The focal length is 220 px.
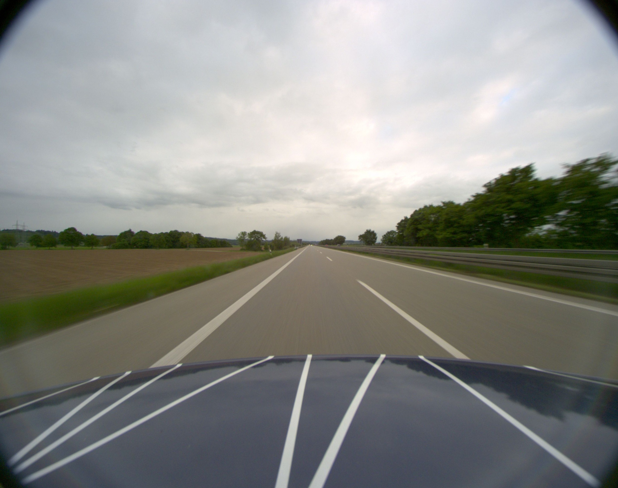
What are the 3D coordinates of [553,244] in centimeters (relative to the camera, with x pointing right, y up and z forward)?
(6693, 52, 5962)

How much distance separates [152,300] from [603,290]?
42.6 feet

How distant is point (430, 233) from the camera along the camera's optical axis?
47961 mm

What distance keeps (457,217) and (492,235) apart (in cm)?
624

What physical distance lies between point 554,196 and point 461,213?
16347 mm

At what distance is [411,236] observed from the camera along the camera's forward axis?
5917cm

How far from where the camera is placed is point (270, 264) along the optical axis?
62.3 ft

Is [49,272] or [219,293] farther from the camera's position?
[49,272]

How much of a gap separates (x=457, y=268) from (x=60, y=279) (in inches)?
1457

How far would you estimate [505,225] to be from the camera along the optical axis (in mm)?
33544

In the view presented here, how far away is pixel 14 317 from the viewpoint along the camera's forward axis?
166 inches

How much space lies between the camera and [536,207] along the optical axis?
93.5ft

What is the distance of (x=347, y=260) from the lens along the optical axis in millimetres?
20061

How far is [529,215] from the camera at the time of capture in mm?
30289

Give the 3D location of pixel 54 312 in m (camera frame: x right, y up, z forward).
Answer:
(-5.48, -1.42, 4.65)

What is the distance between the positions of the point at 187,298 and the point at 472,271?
11959mm

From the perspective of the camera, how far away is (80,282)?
22.0 metres

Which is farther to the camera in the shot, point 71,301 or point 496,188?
point 496,188

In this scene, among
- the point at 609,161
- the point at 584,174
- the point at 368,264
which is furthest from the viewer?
the point at 609,161

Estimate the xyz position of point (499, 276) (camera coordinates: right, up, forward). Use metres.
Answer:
(7.83, -1.22, 8.99)

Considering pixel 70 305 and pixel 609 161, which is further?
pixel 609 161

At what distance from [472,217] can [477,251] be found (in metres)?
7.68

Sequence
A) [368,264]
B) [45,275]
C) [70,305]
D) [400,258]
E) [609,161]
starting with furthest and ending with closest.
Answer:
[45,275]
[609,161]
[400,258]
[368,264]
[70,305]
